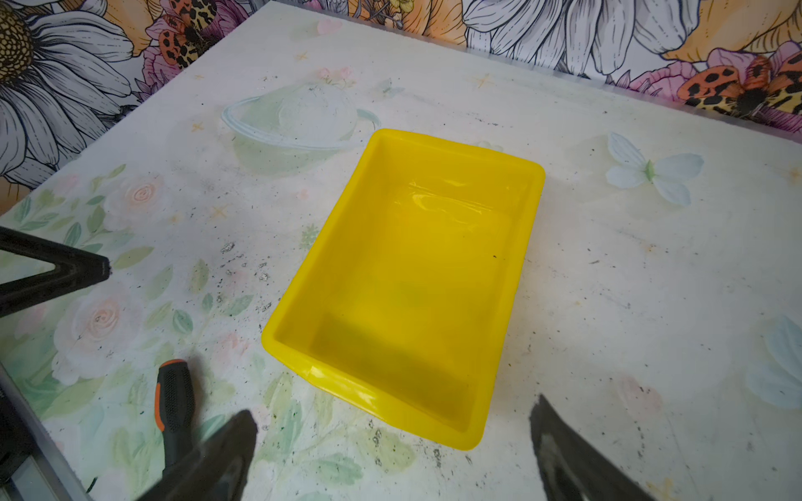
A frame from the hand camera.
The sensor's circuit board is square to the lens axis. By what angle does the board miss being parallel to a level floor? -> 28 degrees
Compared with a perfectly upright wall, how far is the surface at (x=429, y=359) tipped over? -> 90 degrees
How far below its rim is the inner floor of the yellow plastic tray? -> 7 cm
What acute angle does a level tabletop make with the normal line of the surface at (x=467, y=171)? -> 0 degrees
